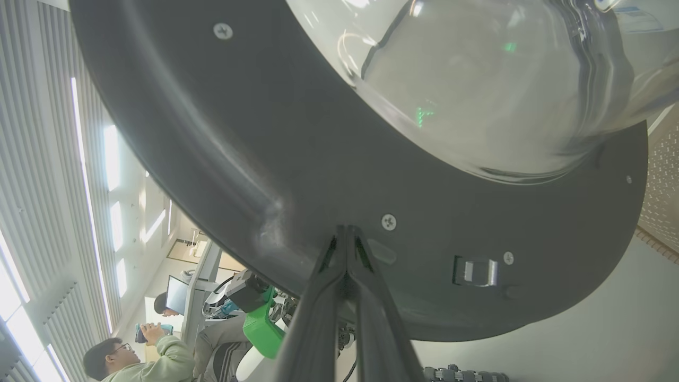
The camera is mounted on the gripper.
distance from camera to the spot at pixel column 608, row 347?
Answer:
Around 0.406 m.
